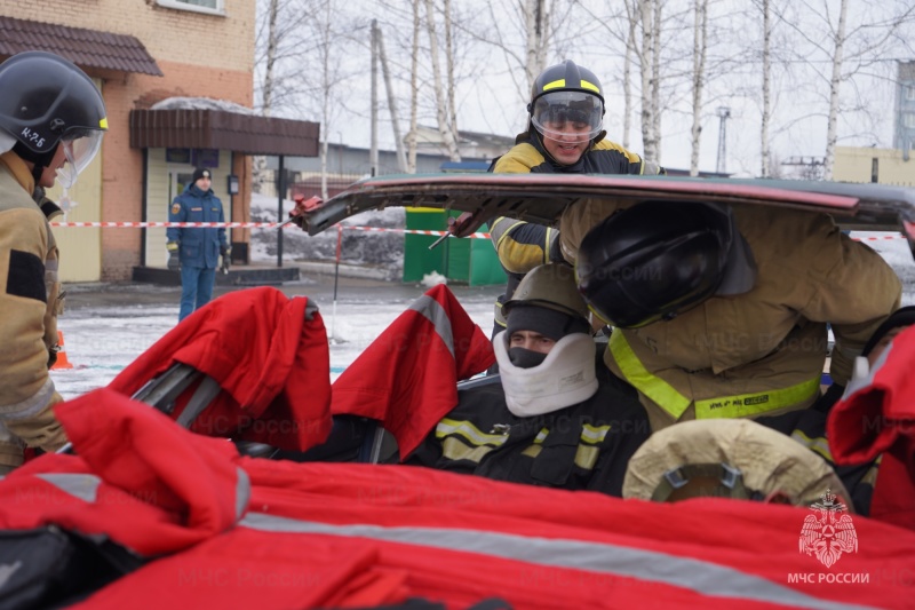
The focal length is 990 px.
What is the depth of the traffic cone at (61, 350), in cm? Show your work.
Edge pixels: (59, 329), (52, 370)
True size: about 34.4 cm
Size in pixels = sqrt((59 - 52)^2 + (370 - 329)^2) = 42 px
Distance from the camera = focal length * true size / size in pixels = 990 * 34.4 / 42 = 810.9 cm
